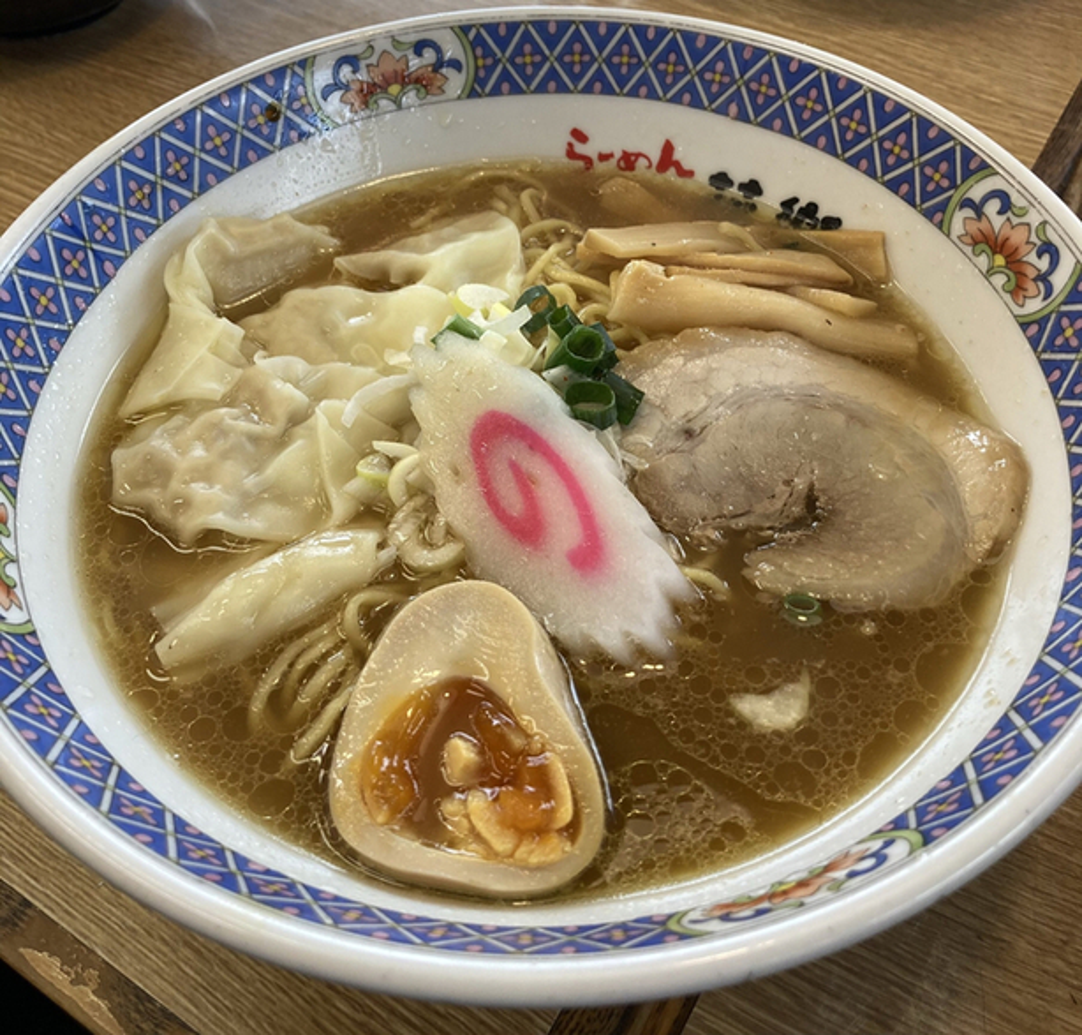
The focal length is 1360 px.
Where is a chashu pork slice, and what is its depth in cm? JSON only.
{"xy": [818, 468], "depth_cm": 26.4}
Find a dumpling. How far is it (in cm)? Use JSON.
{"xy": [251, 457], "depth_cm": 27.6}
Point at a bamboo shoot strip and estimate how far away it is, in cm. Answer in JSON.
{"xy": [748, 311], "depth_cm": 28.1}
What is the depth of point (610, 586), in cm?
25.3
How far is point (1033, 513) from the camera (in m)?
0.248
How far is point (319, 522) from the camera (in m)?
0.272
